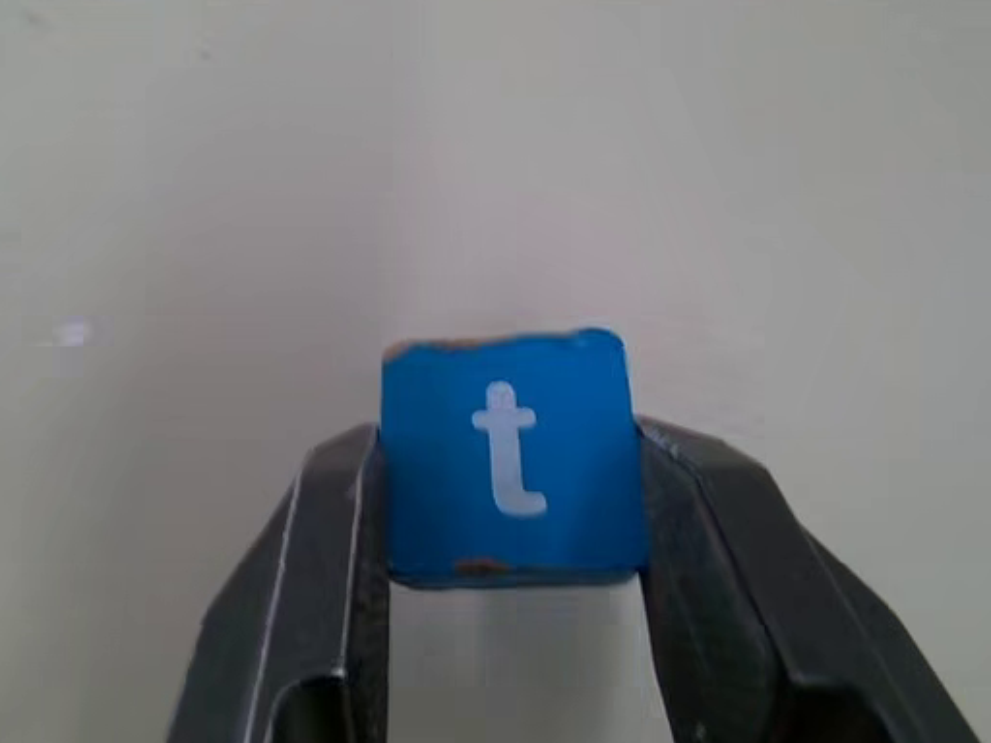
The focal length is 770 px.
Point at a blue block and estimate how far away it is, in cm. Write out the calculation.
Position in the image: (511, 436)
Opposite edges: (502, 340), (521, 583)
Apparent span = sqrt((521 - 502)^2 + (583 - 340)^2) = 244 px
Actual span ≈ 3.1 cm
Depth = focal length * actual span / apparent span = 770 * 3.1 / 244 = 9.8 cm
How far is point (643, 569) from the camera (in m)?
0.087
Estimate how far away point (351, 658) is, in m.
0.062
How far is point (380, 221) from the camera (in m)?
0.150
